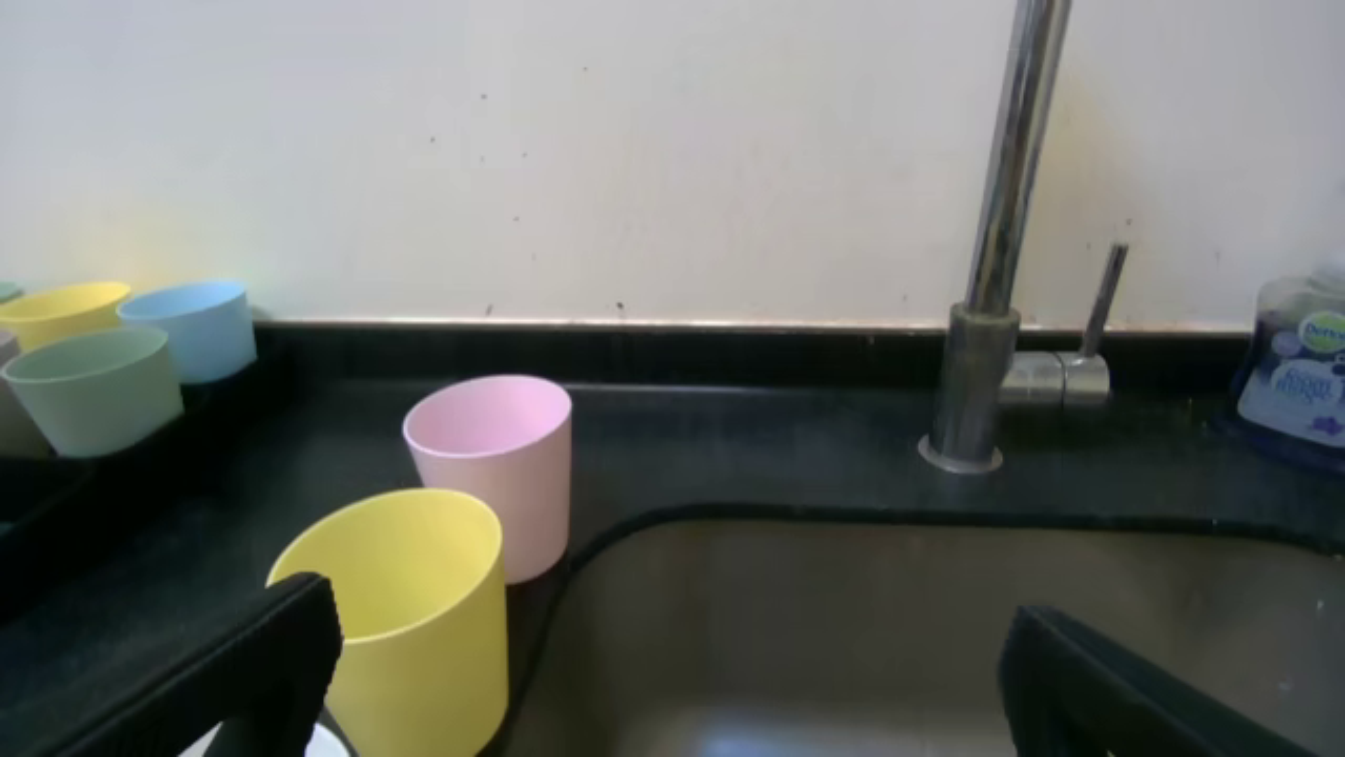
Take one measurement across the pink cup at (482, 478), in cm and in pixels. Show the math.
Actual size ~ 6.8 cm
Opposite edges: (422, 477), (571, 480)
Apparent size = sqrt((571 - 422)**2 + (480 - 477)**2) = 149 px
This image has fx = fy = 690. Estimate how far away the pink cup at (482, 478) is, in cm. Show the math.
Depth = focal length * actual size / apparent size = 690 * 6.8 / 149 = 31.5 cm
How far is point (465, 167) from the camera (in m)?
0.47
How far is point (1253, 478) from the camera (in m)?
0.39
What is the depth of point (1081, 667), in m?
0.08
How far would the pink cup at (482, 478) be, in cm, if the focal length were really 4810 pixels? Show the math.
Depth = focal length * actual size / apparent size = 4810 * 6.8 / 149 = 219.5 cm
